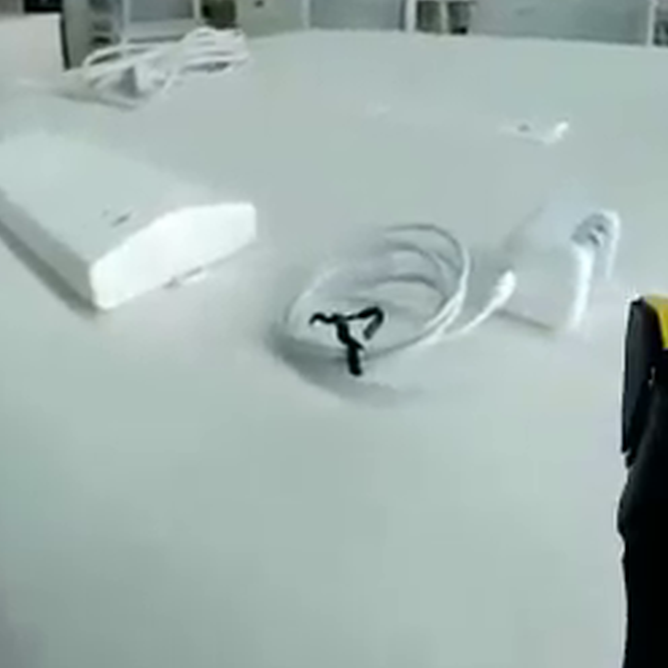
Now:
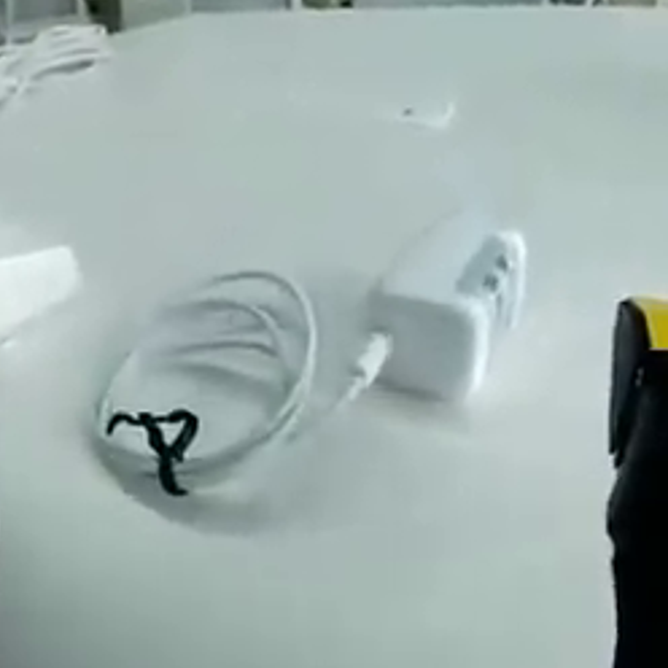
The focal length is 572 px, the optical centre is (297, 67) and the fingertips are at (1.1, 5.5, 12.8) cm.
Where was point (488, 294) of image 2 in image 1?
[592, 248]
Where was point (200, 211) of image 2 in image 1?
[354, 189]
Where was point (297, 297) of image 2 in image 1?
[454, 242]
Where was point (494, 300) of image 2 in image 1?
[595, 253]
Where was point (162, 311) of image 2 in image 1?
[340, 251]
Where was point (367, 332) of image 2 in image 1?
[501, 270]
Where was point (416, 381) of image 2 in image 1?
[530, 314]
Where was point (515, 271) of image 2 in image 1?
[610, 236]
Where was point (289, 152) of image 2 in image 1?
[424, 151]
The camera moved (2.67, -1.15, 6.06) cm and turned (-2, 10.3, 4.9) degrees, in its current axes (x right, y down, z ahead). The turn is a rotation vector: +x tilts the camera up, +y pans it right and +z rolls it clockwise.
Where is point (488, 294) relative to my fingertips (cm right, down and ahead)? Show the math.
Match in image 1: (592, 248)
Lens distortion: significant, but it mostly cancels in the depth
Without the rotation = (592, 248) rotated by (2, -10.3, -4.9) degrees = (482, 195)
Shift in y = 195 − 294 = -99 px
Pixels from centre = 195 − 67 = 128 px
Depth = (focal length × move down − pixels from centre × move ahead) ÷ shift = (572 × (-1.15) − 128 × 6.06) ÷ (-99) = (-657.8 − 775.68) ÷ (-99) = -1433.48 ÷ (-99) = 14.5 cm
Right of the camera ≈ 5.3 cm
Down from the camera ≈ 6.4 cm
From the fingertips = (right, down, depth) − fingertips = (5.3, 6.4, 14.5) − (1.1, 5.5, 12.8) = (4.2, 0.9, 1.7) cm
Between the fingers? no
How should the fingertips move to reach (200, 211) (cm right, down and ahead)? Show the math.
Match in image 1: (354, 189)
Lens distortion: too large to triangulate
Estimated depth ≈ 28.7 cm
Right of the camera ≈ -5.0 cm
Down from the camera ≈ 7.5 cm
From the fingertips = (right, down, depth) − fingertips = (-5.0, 7.5, 28.7) − (1.1, 5.5, 12.8) = (-6.1, 2.0, 15.9) cm
Between the fingers? no
